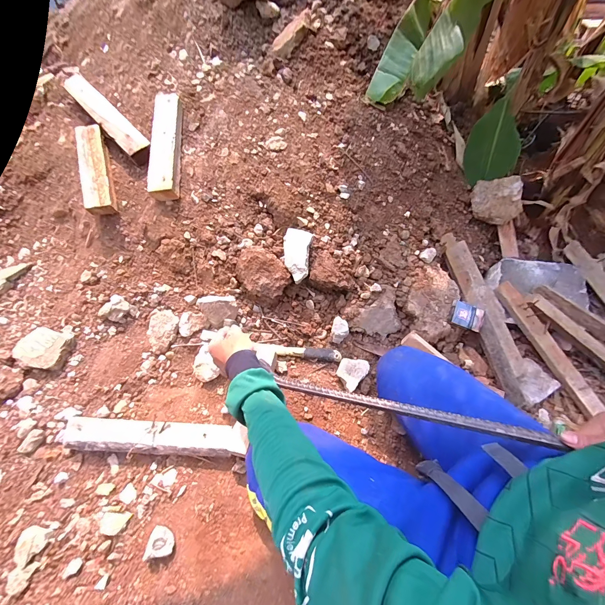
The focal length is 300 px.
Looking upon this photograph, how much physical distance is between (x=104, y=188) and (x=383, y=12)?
36.15 inches

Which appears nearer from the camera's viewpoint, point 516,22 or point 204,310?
point 204,310

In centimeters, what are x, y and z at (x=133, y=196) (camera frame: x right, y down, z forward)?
(-41.0, -25.7, 72.7)

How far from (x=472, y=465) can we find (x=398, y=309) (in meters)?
0.409

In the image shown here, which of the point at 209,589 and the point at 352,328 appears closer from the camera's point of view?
the point at 209,589

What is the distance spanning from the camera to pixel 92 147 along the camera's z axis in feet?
2.383

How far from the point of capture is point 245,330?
69.5 centimetres

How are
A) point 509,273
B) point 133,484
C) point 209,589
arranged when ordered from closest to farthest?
point 209,589 < point 133,484 < point 509,273

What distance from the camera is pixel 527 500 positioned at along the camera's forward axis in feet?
1.016

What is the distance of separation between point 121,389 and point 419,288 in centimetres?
73.1

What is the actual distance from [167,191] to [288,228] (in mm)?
289

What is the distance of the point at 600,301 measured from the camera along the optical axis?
2.756ft

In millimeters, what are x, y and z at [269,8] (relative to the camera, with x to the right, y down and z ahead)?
(-93, -817, 832)

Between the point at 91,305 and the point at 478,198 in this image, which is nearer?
the point at 91,305

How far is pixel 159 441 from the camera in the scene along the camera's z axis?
55.0 centimetres

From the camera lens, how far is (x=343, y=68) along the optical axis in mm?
836

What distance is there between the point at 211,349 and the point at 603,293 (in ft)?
3.476

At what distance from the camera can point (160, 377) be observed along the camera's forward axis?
62.9 centimetres

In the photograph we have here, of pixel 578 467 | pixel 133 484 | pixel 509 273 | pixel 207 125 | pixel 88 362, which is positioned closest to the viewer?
pixel 578 467

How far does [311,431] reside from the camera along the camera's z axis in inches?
20.10

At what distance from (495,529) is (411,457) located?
0.391m

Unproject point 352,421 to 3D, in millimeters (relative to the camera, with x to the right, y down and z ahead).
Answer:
(117, 276, 696)

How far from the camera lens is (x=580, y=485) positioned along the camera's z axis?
0.285 m
